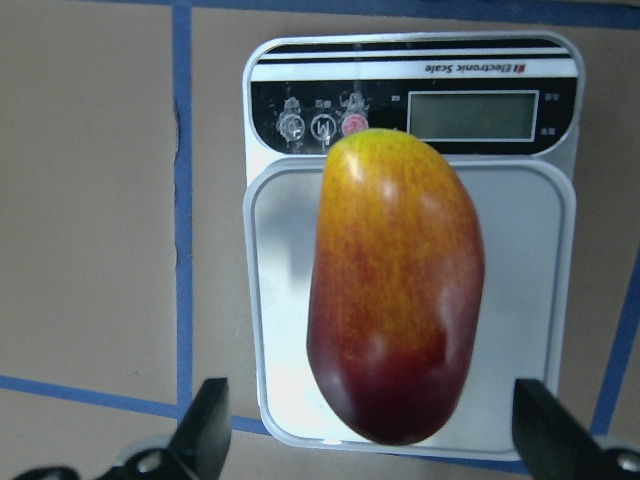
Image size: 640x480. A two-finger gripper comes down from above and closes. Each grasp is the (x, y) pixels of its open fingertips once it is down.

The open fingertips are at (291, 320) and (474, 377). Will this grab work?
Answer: Yes

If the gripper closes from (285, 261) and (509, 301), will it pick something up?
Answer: Yes

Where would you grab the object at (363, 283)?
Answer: [[287, 266], [506, 292]]

